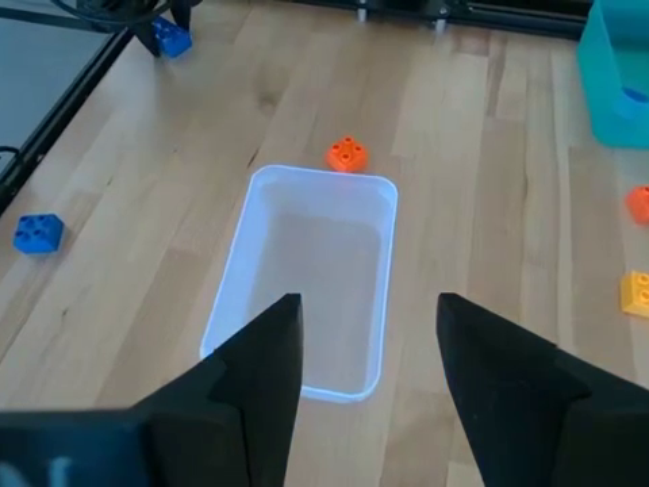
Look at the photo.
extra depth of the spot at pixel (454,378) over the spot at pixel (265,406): 1.0 in
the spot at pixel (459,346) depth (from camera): 3.7 in
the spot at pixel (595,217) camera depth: 17.0 in
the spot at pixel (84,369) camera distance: 14.7 in
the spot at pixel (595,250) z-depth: 16.3 in
